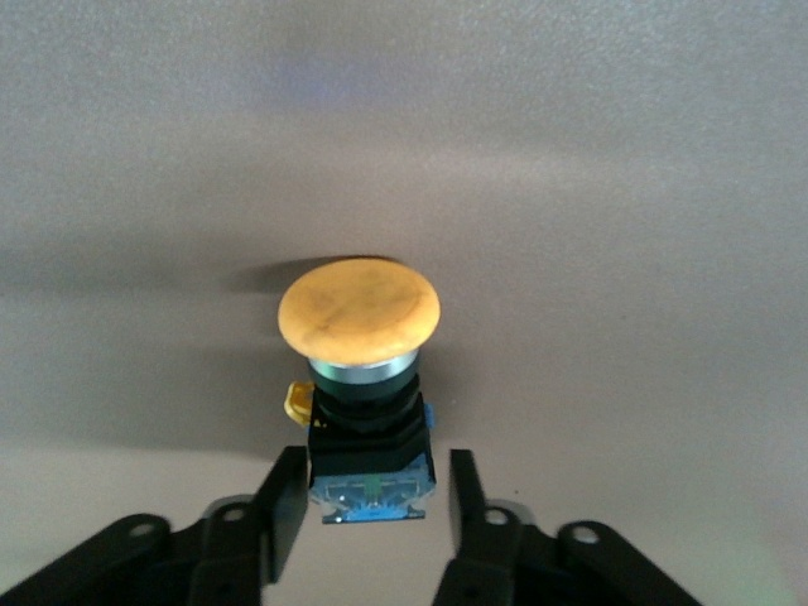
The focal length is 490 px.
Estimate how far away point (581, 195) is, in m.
0.125
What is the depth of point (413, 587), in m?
0.222
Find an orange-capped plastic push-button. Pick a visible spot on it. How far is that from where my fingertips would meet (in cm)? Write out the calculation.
Where the fingertips would meet: pixel (377, 493), depth ≈ 16.4 cm
Orange-capped plastic push-button: pixel (360, 309), depth ≈ 11.0 cm
Ahead = object depth − fingertip depth = 11.0 − 16.4 = -5.4 cm
Right of the fingertips ≈ 0.0 cm
Down from the fingertips ≈ -6.2 cm
Straight-line distance = √(ahead² + right² + down²) = √((-5.4)² + 0.0² + (-6.2)²) = 8.2 cm
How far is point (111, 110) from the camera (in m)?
0.108
